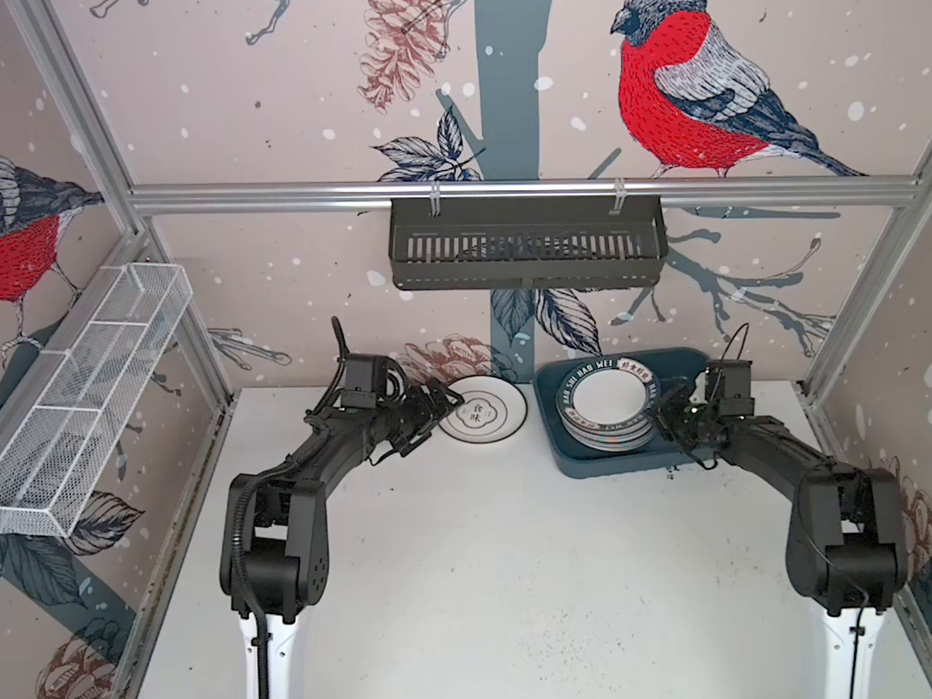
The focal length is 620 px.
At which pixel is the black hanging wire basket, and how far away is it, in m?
(486, 244), 1.075 m
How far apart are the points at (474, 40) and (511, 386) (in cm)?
58.3
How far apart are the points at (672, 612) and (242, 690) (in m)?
0.615
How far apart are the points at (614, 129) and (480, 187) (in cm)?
21.2
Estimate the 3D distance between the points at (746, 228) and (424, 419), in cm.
61.1
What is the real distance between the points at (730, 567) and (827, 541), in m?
0.391
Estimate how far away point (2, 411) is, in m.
0.713
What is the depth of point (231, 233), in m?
1.013
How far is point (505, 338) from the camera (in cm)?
119.1
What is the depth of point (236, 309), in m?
1.124
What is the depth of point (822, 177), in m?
0.944
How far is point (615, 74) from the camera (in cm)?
85.2
